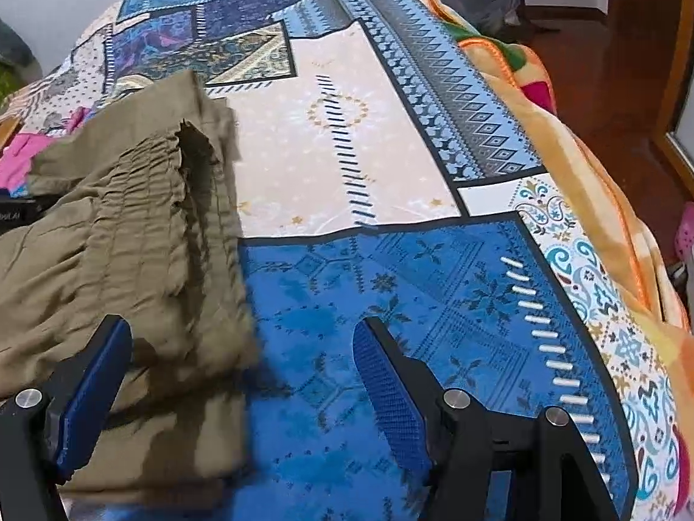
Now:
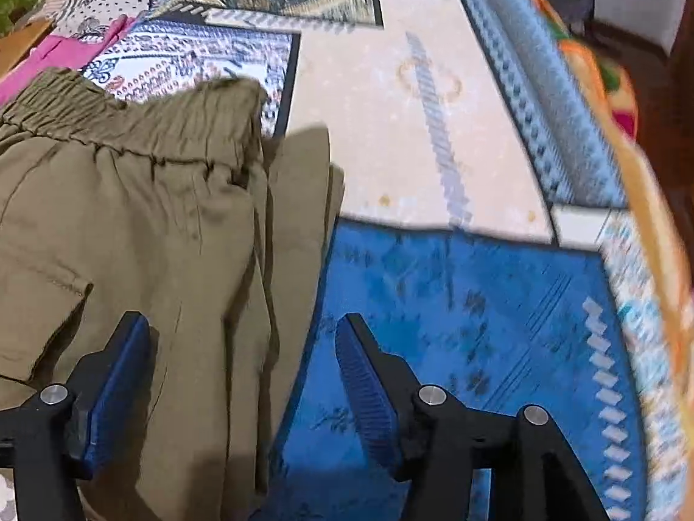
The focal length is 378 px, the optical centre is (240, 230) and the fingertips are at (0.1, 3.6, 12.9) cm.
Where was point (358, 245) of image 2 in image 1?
[275, 259]
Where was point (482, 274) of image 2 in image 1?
[390, 258]
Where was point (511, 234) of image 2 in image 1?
[417, 221]
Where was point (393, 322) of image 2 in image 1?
[309, 311]
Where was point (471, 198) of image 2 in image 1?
[375, 200]
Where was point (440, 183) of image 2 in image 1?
[346, 194]
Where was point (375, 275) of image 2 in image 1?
[290, 278]
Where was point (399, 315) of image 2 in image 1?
[313, 306]
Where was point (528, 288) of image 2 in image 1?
[439, 260]
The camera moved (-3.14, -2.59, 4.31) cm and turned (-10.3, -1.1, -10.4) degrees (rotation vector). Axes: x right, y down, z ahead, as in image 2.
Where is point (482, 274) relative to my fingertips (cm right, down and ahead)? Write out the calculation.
Same point in image 1: (390, 258)
Lens distortion: too large to triangulate
Depth by eye ≈ 15.5 cm
Right of the camera ≈ 11.7 cm
Down from the camera ≈ 2.2 cm
Offset = (right, down, depth) - fingertips = (11.7, 2.2, 15.5) - (0.1, 3.6, 12.9) = (11.6, -1.4, 2.6) cm
Between the fingers? no
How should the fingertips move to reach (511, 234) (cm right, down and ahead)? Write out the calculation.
Same point in image 1: (417, 221)
Lens distortion: too large to triangulate
Depth by eye ≈ 16.5 cm
Right of the camera ≈ 14.6 cm
Down from the camera ≈ 0.3 cm
Offset = (right, down, depth) - fingertips = (14.6, 0.3, 16.5) - (0.1, 3.6, 12.9) = (14.5, -3.3, 3.6) cm
Between the fingers? no
